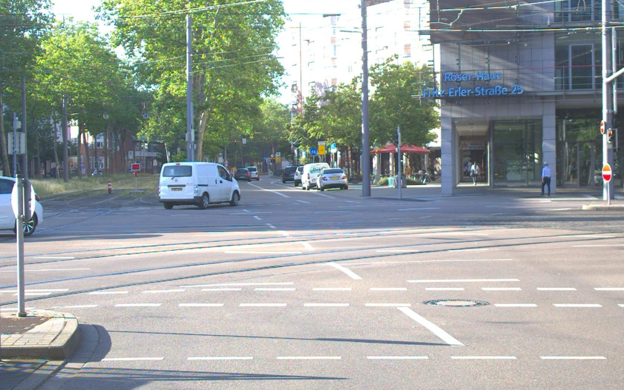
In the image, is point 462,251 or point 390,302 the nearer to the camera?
point 390,302

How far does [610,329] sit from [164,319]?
14.5ft

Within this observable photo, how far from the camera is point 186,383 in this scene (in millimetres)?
9185

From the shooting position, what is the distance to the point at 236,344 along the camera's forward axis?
11204 millimetres

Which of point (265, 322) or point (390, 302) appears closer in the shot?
point (265, 322)

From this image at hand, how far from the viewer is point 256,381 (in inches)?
361

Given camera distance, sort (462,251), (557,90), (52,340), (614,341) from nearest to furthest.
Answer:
1. (52,340)
2. (614,341)
3. (462,251)
4. (557,90)

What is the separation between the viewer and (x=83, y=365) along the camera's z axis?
10.1 metres

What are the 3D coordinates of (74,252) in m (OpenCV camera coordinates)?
(-4.49, 1.07, 24.11)

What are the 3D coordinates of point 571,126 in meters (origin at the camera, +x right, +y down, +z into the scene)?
(13.77, -3.61, 67.65)

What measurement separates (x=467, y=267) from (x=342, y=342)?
8176 mm

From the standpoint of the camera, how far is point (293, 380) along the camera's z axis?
929 cm

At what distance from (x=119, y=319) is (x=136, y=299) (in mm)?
2156

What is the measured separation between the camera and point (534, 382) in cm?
924

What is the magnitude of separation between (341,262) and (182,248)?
519 centimetres

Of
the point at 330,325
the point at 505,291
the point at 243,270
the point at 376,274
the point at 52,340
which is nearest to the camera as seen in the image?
the point at 52,340

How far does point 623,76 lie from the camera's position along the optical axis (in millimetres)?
57718

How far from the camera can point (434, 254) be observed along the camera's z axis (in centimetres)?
2231

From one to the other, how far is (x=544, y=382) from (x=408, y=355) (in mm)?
1531

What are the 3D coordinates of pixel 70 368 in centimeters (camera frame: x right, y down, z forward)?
(-188, 134, 990)

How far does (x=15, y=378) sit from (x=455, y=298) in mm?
6982

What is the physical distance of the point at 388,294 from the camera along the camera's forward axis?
15482mm
